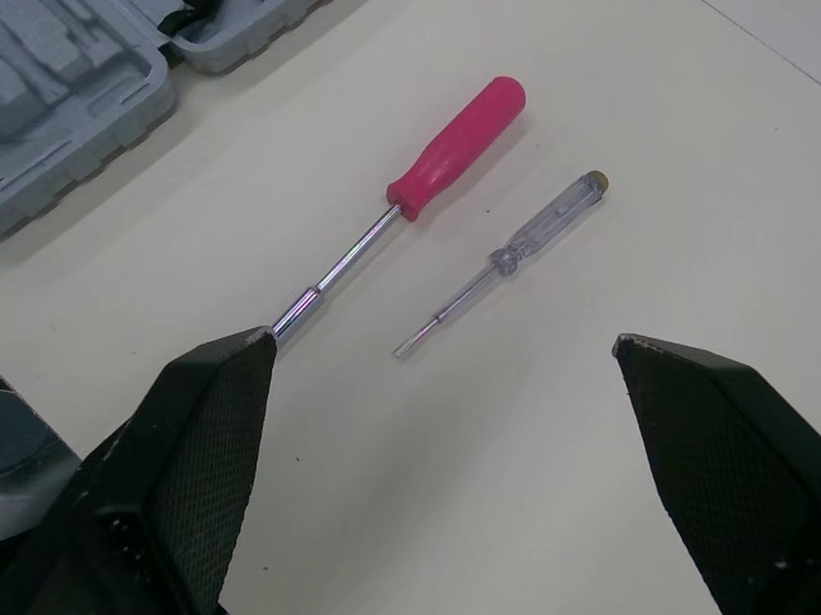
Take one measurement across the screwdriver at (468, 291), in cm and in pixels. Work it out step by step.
Real span ≈ 13.3 cm
Edge pixels: (394, 354), (605, 176)
Apparent span = √((605 - 394)² + (354 - 176)²) = 276 px
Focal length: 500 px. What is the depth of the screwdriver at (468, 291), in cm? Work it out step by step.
Depth = focal length · real span / apparent span = 500 · 13.3 / 276 = 24.1 cm
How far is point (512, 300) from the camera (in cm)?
23.2
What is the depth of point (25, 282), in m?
0.218
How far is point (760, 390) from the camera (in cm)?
7.0
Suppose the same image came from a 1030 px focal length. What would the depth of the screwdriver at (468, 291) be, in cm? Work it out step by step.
Depth = focal length · real span / apparent span = 1030 · 13.3 / 276 = 49.6 cm
